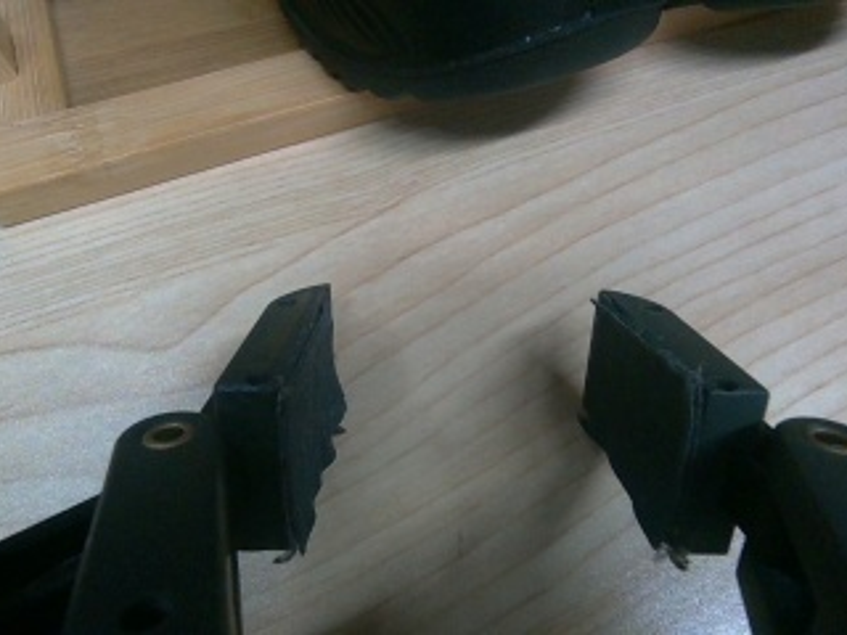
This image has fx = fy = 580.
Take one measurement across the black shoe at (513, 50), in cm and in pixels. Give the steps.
Actual size ≈ 7.4 cm
Edges: (308, 50), (628, 50)
Size in the image = 628 − 308 = 320 px
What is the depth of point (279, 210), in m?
0.129
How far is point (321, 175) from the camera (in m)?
0.134
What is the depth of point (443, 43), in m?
0.114
